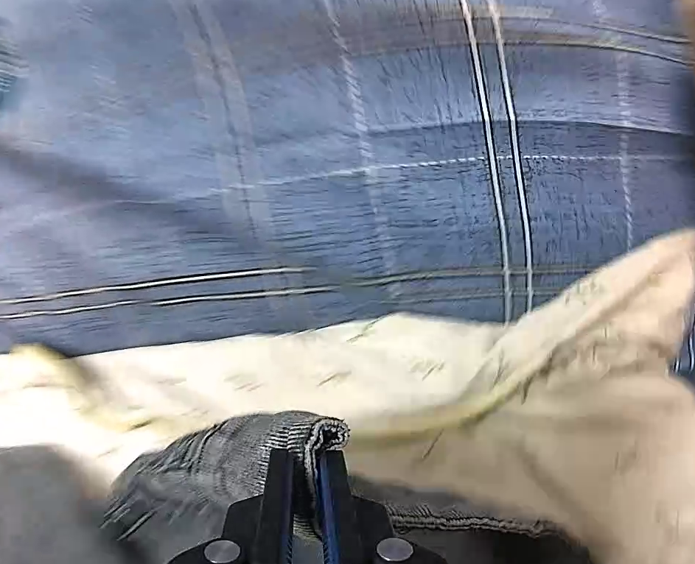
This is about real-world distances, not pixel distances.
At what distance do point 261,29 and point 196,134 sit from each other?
8.4 centimetres

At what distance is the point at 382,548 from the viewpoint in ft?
0.232

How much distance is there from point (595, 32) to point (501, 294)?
0.628 feet

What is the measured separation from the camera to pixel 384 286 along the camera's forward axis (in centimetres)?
31.4

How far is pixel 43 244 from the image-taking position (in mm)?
340

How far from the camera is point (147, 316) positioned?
35.7cm

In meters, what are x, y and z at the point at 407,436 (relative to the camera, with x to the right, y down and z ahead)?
(0.039, 0.094, 0.265)

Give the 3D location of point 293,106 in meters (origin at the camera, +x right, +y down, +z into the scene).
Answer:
(-0.031, -0.112, 0.272)

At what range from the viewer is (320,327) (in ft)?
1.092

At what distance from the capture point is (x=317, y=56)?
25.6 cm

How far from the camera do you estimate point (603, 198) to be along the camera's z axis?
264 mm

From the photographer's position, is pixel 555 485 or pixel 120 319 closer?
pixel 555 485

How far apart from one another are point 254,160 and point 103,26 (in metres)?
0.156

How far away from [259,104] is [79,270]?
0.219 m

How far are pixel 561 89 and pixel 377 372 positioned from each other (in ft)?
0.714

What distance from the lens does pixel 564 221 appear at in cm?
27.5

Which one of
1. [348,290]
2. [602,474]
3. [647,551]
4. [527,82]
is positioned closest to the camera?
[647,551]

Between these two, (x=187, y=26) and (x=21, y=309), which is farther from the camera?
(x=21, y=309)

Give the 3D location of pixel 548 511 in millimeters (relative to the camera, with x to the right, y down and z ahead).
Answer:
(120, 126, 219)

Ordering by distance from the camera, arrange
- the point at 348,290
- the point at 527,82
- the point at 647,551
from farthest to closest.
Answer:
1. the point at 348,290
2. the point at 527,82
3. the point at 647,551

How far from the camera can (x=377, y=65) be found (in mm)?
254

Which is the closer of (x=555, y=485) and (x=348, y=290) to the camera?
(x=555, y=485)

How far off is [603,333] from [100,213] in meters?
0.376
